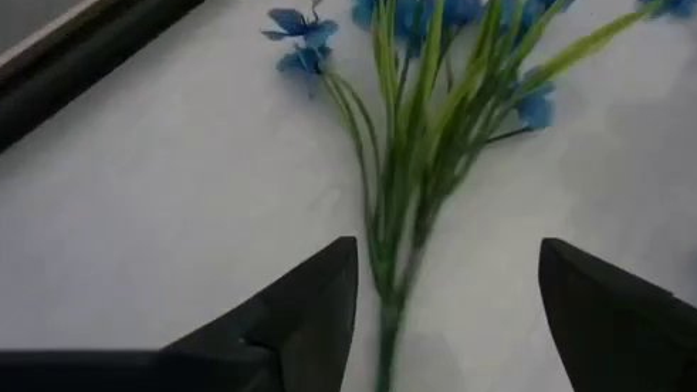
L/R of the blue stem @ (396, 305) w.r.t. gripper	Left.
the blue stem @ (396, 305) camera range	20 centimeters.
